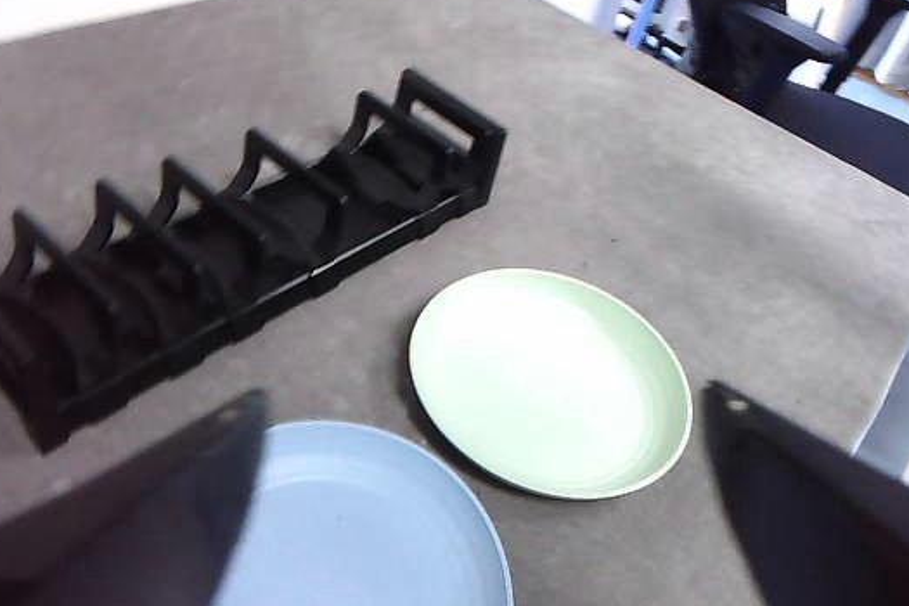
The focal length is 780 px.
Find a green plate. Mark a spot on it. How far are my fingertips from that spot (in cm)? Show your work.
Where the fingertips would meet: pixel (485, 411), depth ~ 13.3 cm
Green plate: pixel (544, 376), depth ~ 56.5 cm
Ahead = object depth - fingertip depth = 56.5 - 13.3 = 43.2 cm
Right of the fingertips ~ 4.2 cm
Down from the fingertips ~ 6.3 cm
Total distance = sqrt(ahead**2 + right**2 + down**2) = sqrt(43.2**2 + 4.2**2 + 6.3**2) = 43.9 cm
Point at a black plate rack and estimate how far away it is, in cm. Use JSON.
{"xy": [78, 333], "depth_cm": 47.3}
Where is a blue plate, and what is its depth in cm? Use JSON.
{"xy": [366, 563], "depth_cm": 42.9}
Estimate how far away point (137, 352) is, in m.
0.478
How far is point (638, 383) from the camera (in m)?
0.577
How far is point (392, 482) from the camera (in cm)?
46.2
